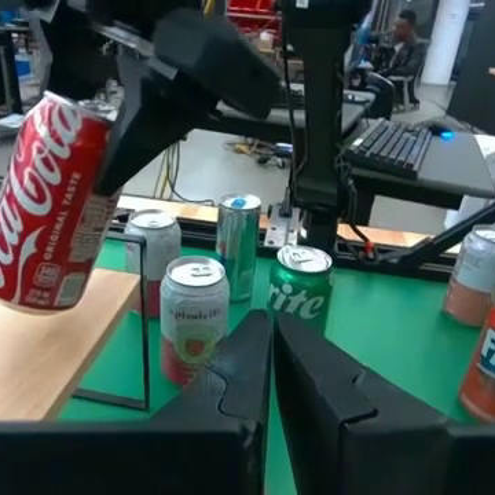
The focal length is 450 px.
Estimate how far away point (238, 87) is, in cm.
19.9
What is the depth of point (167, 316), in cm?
41.2
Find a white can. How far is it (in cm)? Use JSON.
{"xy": [194, 297], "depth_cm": 39.6}
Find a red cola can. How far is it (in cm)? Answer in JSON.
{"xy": [51, 217], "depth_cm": 24.1}
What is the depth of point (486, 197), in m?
0.901
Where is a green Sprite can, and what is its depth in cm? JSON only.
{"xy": [301, 279], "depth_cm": 43.2}
